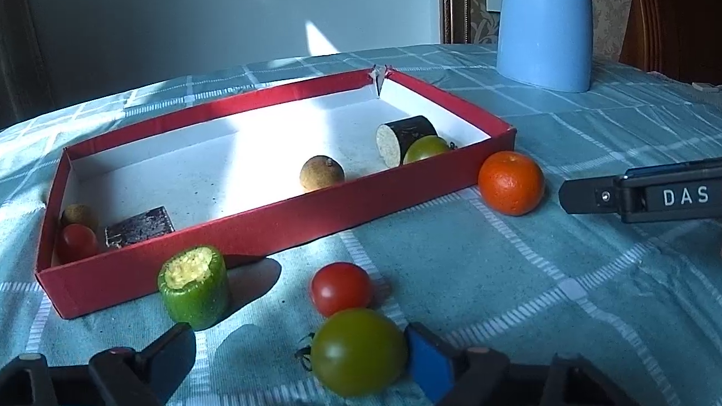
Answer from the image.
1. Against the orange fruit at (510, 178), is the red cherry tomato at (340, 287) positioned right or left in this shot?
left
2. In the photo, does the green tomato at (359, 352) lie right or left of the orange fruit at (510, 178)?
left
3. Image-space vertical direction of the green tomato at (359, 352) relative to the red cherry tomato at (340, 287): up or down?
down
4. Is the orange fruit at (510, 178) supposed to come closer to the camera or go farther from the camera to get to the green tomato at (359, 352)?
closer
5. Is the green tomato at (359, 352) narrower than 1 centimetre or not?
no
6. On screen, must the orange fruit at (510, 178) move down or up to reach the red cherry tomato at (340, 287)?
down
